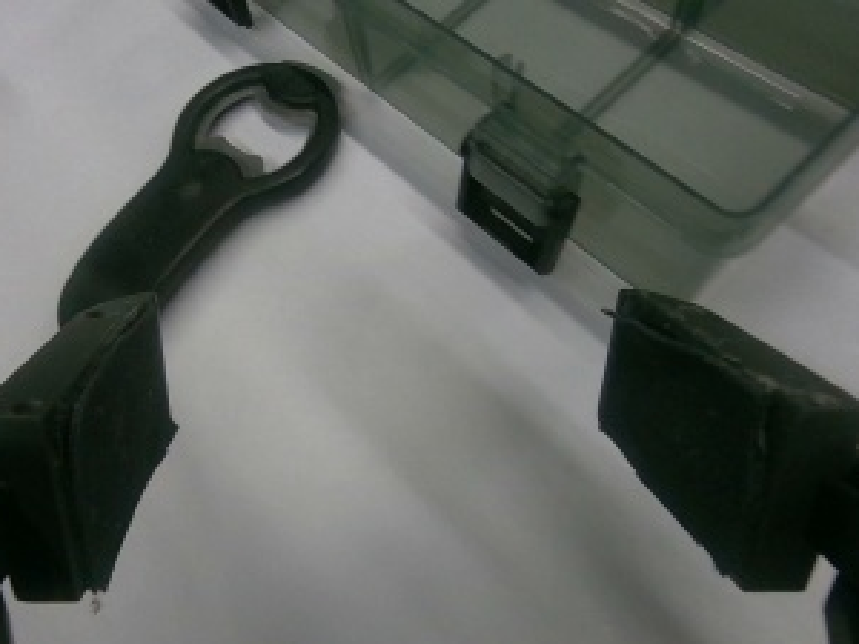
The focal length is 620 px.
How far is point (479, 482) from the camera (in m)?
0.130
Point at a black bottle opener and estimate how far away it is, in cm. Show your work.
Pixel: (213, 187)
Edges: (61, 295), (323, 81)
Apparent span = sqrt((323 - 61)^2 + (295 - 81)^2) = 338 px
Real span ≈ 9.0 cm
Depth = focal length * real span / apparent span = 620 * 9.0 / 338 = 16.5 cm
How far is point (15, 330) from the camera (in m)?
0.171
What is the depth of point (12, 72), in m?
0.209
